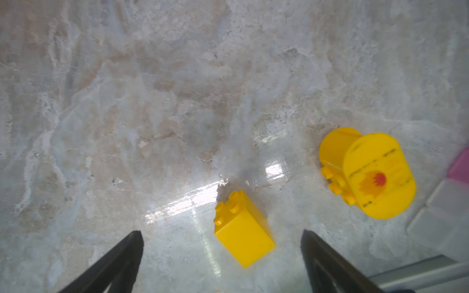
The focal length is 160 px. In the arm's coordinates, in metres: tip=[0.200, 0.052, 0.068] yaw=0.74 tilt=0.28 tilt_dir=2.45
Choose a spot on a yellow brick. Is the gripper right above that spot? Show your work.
Yellow brick: pixel (243, 231)
Spot straight below the gripper: (223, 192)
Gap right in the image ≈ 0.016 m
Gap up in the image ≈ -0.015 m
Image right, in the arm's axes = (cos(yaw), sin(yaw)) = (cos(0.74), sin(0.74)) = (0.738, 0.674)
Image up, in the arm's axes = (-sin(yaw), cos(yaw)) = (-0.674, 0.738)
Move = gap right × image right + gap up × image up = 0.016 × (0.738, 0.674) + (-0.015) × (-0.674, 0.738) = (0.022, 0.000) m
Target = tip + move = (0.200, 0.052) + (0.022, 0.000) = (0.222, 0.052) m
Length of the move = √(0.022² + 0.000²) = 0.022 m
Lined up (within 0.02 m)? 0.022 ≥ 0.02, so no
